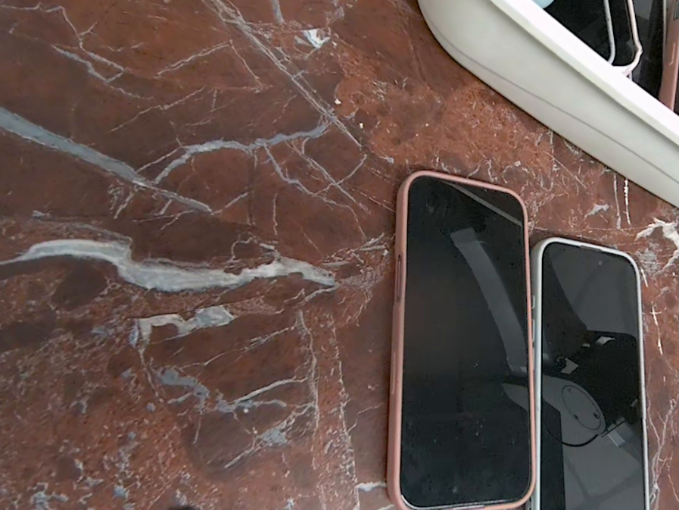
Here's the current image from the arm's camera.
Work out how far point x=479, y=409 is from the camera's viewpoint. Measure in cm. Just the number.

23.4

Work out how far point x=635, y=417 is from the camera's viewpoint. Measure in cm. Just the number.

25.4

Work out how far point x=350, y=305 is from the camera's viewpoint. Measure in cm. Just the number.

24.0

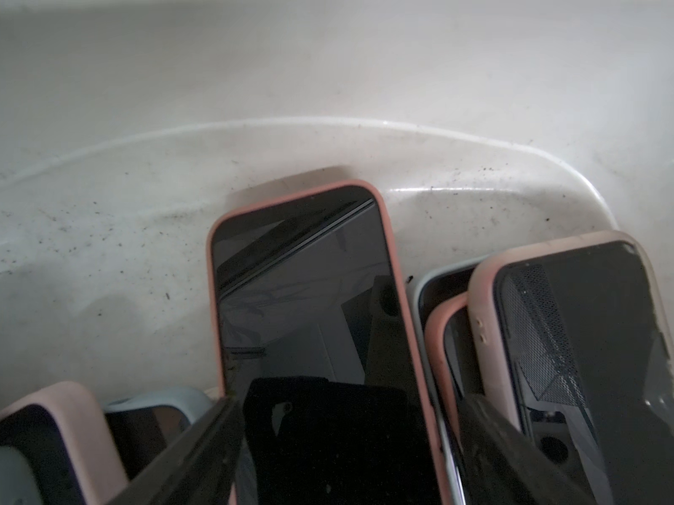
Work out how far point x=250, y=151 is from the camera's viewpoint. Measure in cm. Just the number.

10.5

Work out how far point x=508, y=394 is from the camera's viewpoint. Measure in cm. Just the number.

8.7

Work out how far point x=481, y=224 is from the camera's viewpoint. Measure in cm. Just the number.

13.0

